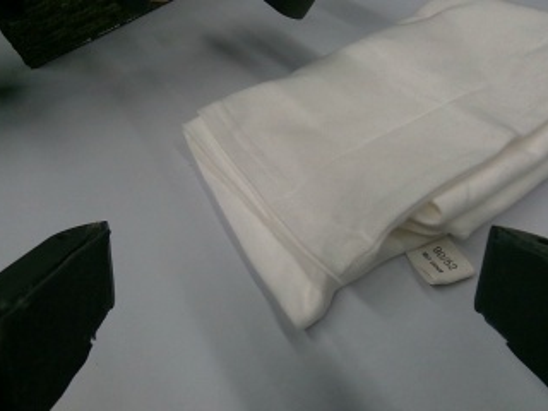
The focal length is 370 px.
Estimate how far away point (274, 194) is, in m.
0.184
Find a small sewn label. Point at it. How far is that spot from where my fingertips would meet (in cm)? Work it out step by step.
Where the fingertips would meet: at (285, 227), depth ≈ 11.2 cm
Small sewn label: at (440, 261), depth ≈ 16.3 cm
Forward = object depth - fingertip depth = 16.3 - 11.2 = 5.1 cm
Right of the fingertips ≈ 7.2 cm
Down from the fingertips ≈ 1.8 cm
Total distance = √(forward² + right² + down²) = √(5.1² + 7.2² + 1.8²) = 9.0 cm
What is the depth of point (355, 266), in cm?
14.2
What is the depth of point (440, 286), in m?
0.160
